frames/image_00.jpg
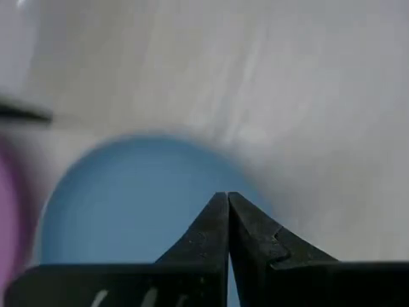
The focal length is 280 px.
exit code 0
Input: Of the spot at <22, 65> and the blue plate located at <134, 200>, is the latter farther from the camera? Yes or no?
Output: No
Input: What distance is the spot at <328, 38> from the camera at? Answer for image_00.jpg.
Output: 18.4cm
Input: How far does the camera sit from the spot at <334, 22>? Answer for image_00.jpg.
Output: 18.2cm
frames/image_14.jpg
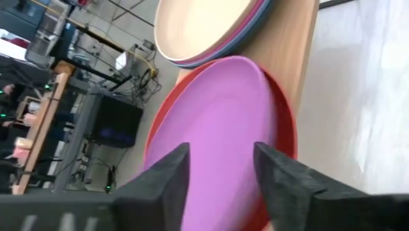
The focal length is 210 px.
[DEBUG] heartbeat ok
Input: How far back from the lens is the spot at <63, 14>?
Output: 219.5cm
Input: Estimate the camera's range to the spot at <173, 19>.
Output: 31.6cm
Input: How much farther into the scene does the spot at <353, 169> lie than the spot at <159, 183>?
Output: 20.2cm
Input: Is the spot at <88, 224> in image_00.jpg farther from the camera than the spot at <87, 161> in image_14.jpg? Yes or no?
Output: No
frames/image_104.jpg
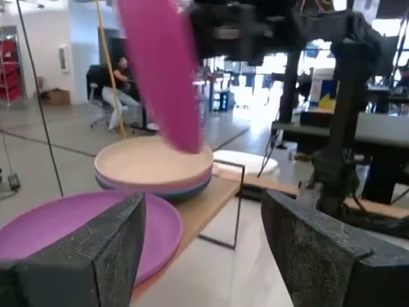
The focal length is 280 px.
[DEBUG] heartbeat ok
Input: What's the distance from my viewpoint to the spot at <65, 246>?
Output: 6.1cm
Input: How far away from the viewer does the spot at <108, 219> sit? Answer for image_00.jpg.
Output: 22.6cm
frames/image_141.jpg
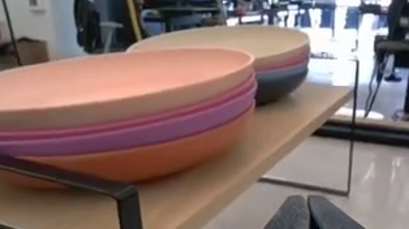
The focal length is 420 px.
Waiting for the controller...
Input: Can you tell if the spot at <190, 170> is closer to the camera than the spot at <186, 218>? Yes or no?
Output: No
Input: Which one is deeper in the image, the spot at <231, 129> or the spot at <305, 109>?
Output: The spot at <305, 109>
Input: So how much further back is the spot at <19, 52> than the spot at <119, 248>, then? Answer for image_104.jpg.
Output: 530.2cm
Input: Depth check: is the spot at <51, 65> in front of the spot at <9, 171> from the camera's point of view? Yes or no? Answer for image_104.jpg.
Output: No
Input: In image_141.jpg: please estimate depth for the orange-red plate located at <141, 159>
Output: 24.3cm
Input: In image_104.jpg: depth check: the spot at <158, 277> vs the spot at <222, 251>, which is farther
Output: The spot at <222, 251>
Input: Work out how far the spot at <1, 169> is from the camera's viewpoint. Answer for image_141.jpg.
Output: 22.9cm
